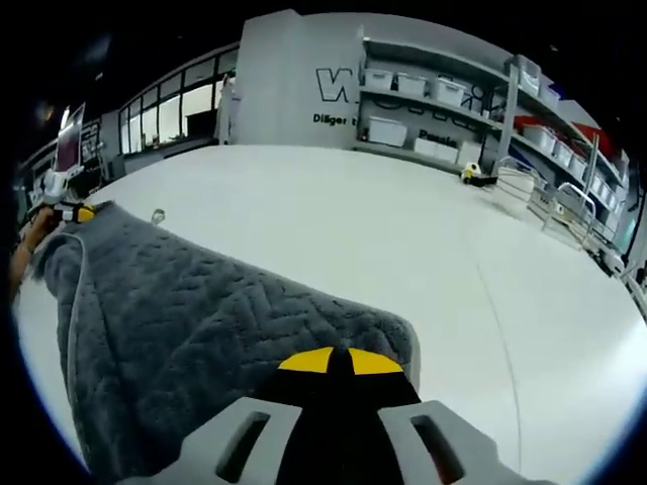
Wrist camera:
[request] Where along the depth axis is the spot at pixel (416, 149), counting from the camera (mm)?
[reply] 1847 mm
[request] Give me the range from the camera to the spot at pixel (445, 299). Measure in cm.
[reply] 17.0 cm
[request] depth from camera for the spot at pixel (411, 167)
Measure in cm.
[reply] 74.7 cm
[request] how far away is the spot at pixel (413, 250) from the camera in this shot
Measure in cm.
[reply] 23.5 cm
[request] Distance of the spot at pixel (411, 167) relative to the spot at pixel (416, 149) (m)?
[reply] 1.395 m
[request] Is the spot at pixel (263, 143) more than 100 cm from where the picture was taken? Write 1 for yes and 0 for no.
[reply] 1
